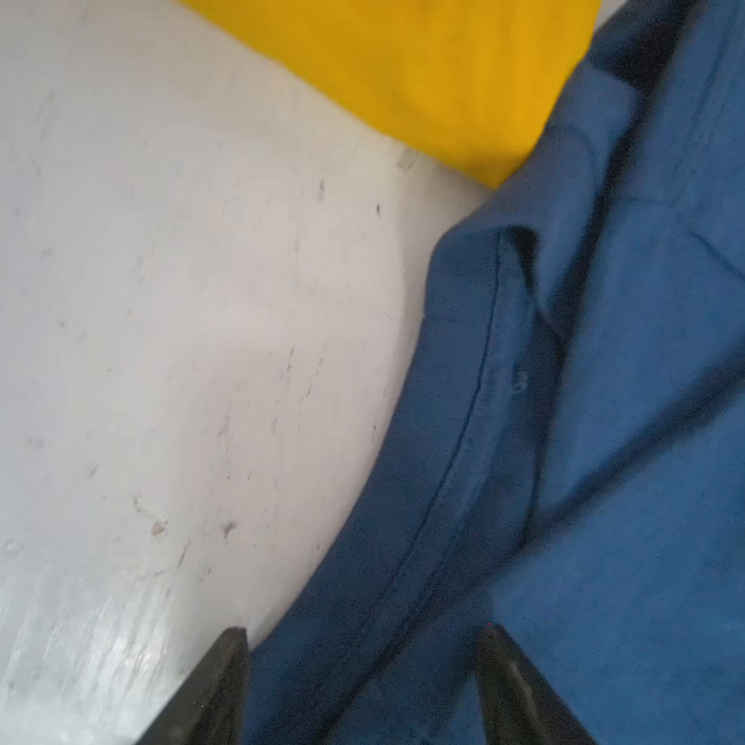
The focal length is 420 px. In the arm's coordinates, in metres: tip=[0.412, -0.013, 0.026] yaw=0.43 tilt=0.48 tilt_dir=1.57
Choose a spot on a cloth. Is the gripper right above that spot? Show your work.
Cloth: at (636, 485)
Going straight down, the gripper lands at: (323, 607)
Offset right in the image ≈ 0.076 m
Offset up in the image ≈ 0.028 m
Image right, in the arm's axes = (cos(yaw), sin(yaw)) = (cos(0.43), sin(0.43)) = (0.909, 0.417)
Image up, in the arm's axes = (-sin(yaw), cos(yaw)) = (-0.417, 0.909)
Move = offset right · image right + offset up · image up = 0.076 · (0.909, 0.417) + 0.028 · (-0.417, 0.909) = (0.057, 0.057) m
New position = tip + move = (0.412, -0.013) + (0.057, 0.057) = (0.469, 0.044) m
Distance to move = √(0.057² + 0.057²) = 0.081 m
Lined up (within 0.02 m)? 0.081 ≥ 0.02, so no
